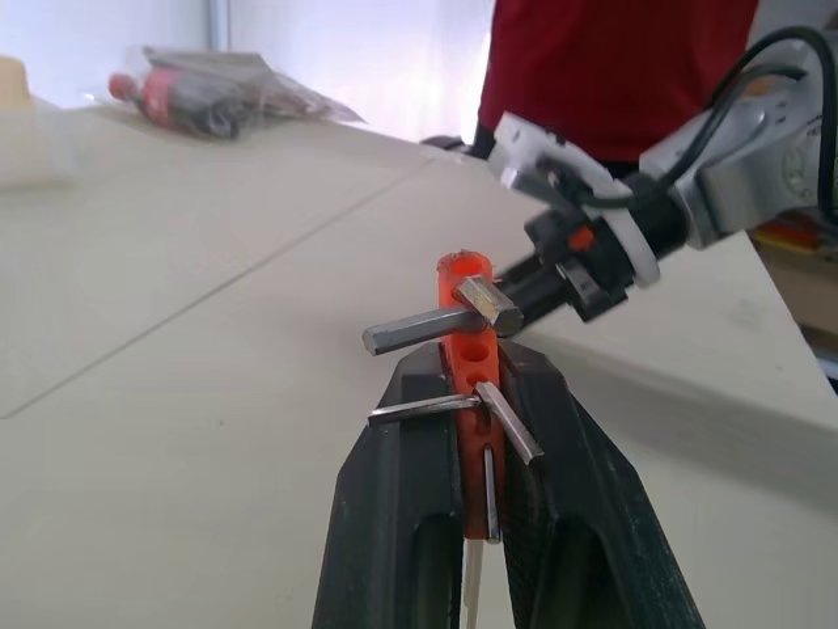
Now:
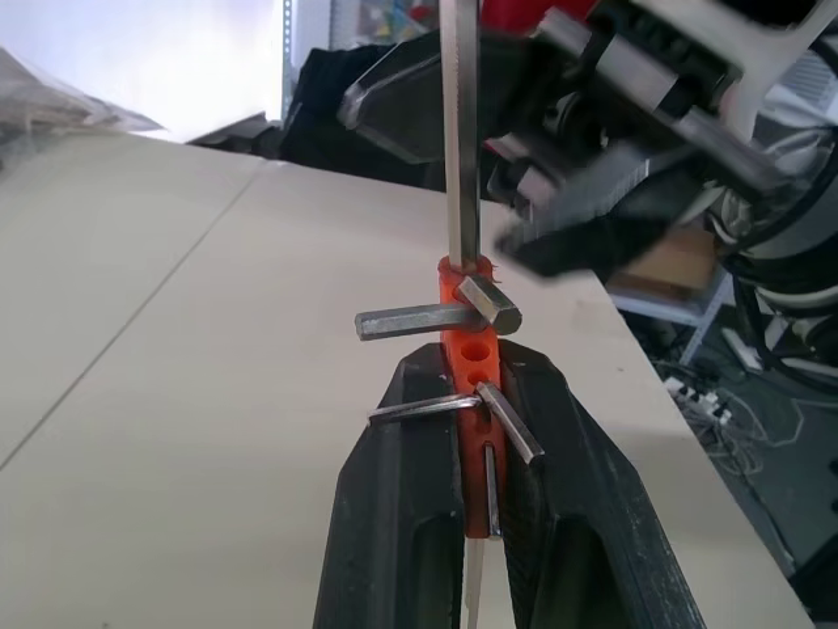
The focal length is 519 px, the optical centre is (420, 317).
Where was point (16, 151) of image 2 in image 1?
[248, 125]
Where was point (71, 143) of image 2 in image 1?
[289, 125]
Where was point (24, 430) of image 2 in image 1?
[202, 292]
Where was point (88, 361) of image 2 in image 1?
[259, 260]
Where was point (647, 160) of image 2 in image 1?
moved
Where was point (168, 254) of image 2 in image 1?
[341, 203]
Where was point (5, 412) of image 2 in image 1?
[194, 279]
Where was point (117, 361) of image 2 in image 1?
[280, 264]
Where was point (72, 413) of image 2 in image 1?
[238, 289]
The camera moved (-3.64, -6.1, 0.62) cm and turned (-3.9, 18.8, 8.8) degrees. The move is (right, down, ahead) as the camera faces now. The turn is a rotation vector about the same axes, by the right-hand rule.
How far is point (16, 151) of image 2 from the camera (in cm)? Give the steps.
In image 1: (248, 125)
Lens distortion: too large to triangulate
Depth by eye ≈ 48.4 cm
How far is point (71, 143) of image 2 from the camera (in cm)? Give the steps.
In image 1: (289, 125)
Lens distortion: small
Without the rotation = (289, 125) rotated by (3.9, -18.8, -8.8) degrees = (37, 89)
Shift in y = 89 − 143 = -54 px
Pixels from centre = 89 − 317 = -228 px
Depth = (focal length × move down − pixels from centre × move ahead) ÷ shift = (519 × (-6.1) − (-228) × 0.62) ÷ (-54) = (-3165.9 − (-141.36)) ÷ (-54) = -3024.54 ÷ (-54) = 56.0 cm
